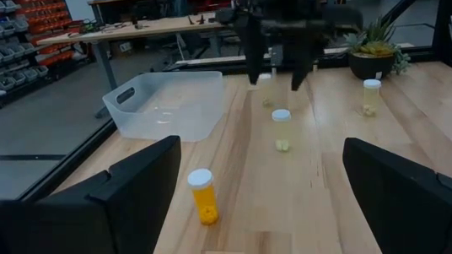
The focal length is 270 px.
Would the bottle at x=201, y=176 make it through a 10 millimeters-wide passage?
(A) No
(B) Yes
A
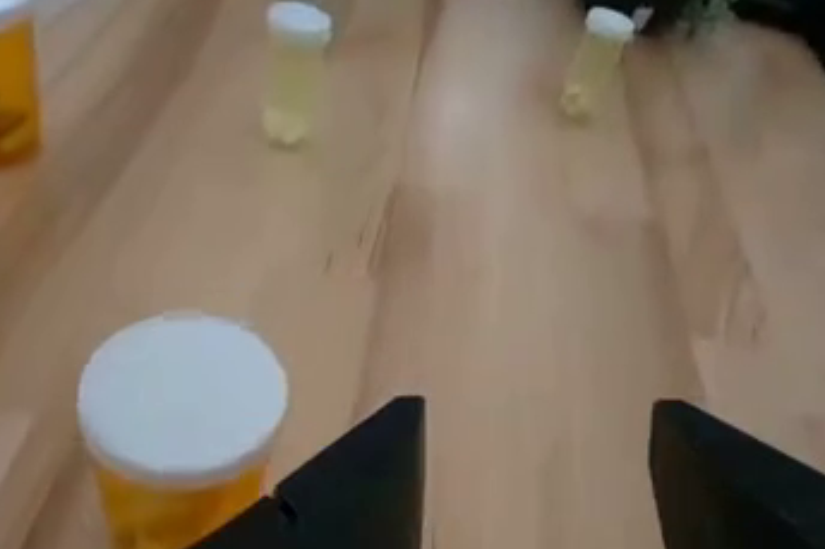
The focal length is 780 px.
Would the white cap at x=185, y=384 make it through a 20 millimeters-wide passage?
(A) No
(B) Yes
A
